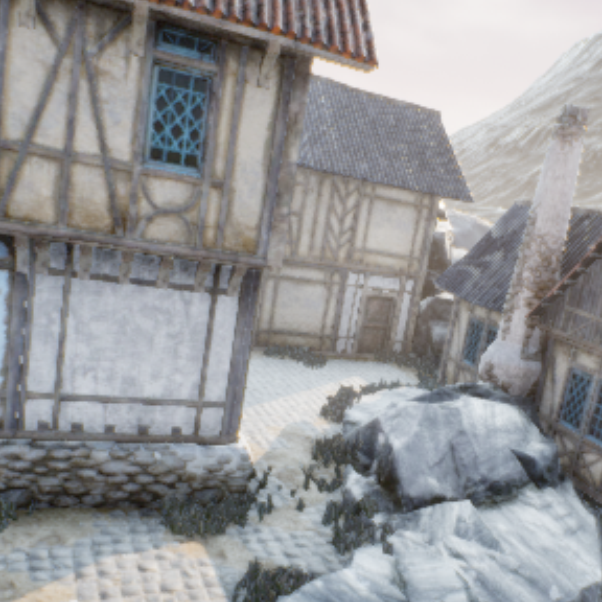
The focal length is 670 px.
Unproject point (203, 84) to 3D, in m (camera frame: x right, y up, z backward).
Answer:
(-1.18, 2.81, -9.34)

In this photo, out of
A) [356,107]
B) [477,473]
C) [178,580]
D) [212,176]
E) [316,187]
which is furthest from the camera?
[356,107]

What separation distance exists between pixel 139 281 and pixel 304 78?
3.71m

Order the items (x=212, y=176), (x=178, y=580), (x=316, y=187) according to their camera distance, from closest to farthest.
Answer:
(x=178, y=580) → (x=212, y=176) → (x=316, y=187)

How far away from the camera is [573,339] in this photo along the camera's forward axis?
45.7ft

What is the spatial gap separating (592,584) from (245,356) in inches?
258

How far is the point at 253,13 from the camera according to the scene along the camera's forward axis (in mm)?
9035

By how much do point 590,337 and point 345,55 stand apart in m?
8.10

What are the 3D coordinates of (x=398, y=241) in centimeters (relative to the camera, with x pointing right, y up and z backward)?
(337, 196, -2233)

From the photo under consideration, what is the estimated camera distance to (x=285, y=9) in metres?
9.32

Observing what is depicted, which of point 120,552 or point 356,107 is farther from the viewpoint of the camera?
point 356,107

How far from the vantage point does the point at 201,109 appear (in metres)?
9.39

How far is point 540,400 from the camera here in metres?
15.0

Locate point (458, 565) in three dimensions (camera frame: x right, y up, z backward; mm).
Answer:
(2368, -3944, -9471)

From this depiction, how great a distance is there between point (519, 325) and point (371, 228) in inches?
307

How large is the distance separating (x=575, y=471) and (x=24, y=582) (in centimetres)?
1065

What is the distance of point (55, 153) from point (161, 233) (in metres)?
1.55

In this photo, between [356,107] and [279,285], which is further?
[356,107]

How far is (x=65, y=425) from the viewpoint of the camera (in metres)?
10.4

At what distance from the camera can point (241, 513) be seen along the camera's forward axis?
34.5 feet

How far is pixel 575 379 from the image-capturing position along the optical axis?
14023 millimetres

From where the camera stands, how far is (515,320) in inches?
603
